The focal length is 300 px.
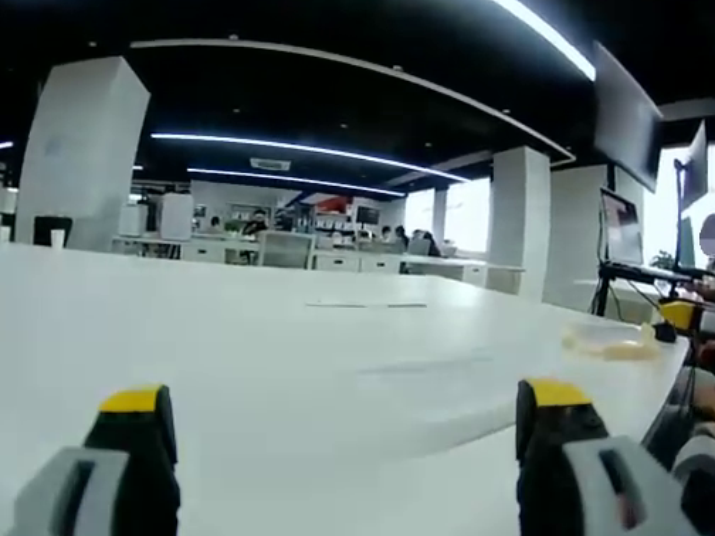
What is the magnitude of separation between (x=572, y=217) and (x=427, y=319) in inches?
206.68

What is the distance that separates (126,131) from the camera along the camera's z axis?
2330mm

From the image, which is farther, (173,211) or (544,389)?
(173,211)

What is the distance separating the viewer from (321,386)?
0.273 metres

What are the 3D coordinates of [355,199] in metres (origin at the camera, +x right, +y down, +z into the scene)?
(-0.036, -1.317, 5.624)

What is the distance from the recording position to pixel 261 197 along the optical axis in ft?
16.662

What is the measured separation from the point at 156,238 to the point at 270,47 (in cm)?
201.0

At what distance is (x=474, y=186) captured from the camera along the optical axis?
18.360ft

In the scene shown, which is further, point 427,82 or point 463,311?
point 427,82

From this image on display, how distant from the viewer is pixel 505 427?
0.204 metres

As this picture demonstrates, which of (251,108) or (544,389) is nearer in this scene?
(544,389)

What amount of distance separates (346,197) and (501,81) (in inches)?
142.40

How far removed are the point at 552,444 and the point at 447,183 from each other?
6.338m

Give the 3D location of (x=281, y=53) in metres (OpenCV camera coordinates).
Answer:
(-0.732, -2.130, 2.335)

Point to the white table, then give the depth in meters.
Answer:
[307,366], 0.316 meters

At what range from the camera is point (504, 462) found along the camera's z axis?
0.159 meters

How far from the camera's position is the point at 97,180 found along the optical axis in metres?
1.944

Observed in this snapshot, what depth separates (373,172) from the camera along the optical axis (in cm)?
542.1
